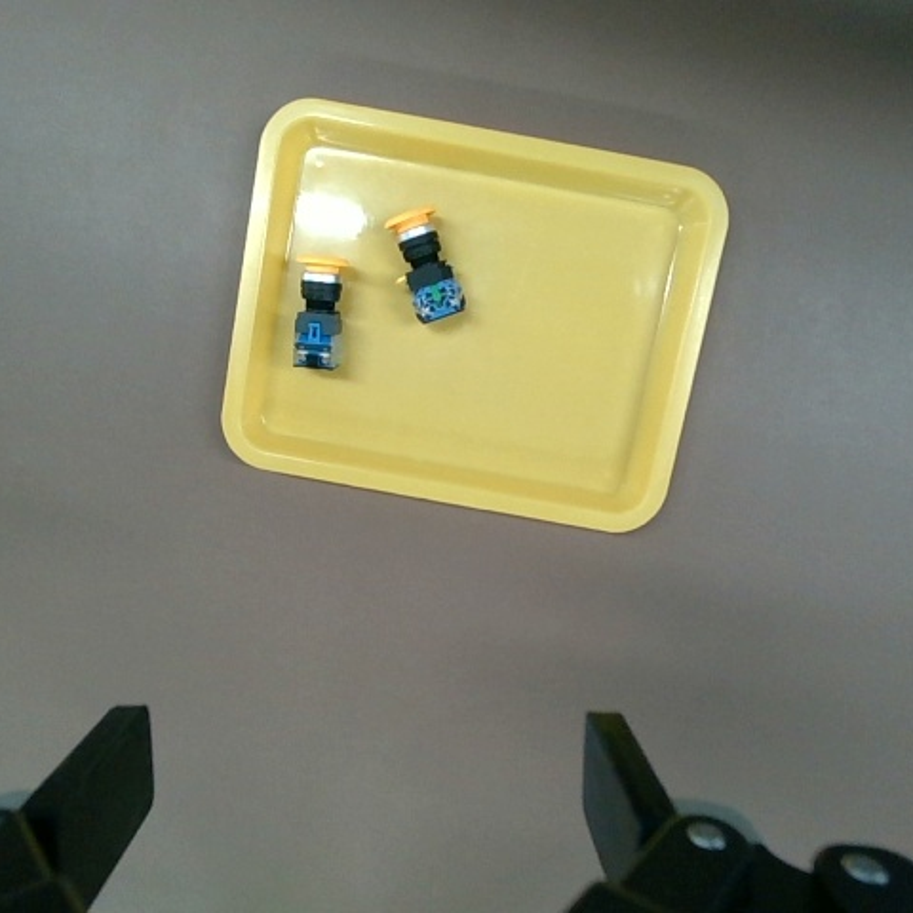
the yellow tray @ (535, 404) forward distance from tips along the gripper's axis - 40.7cm.
Up/down to aim the jaws at the yellow tray (camera frame) - Up.
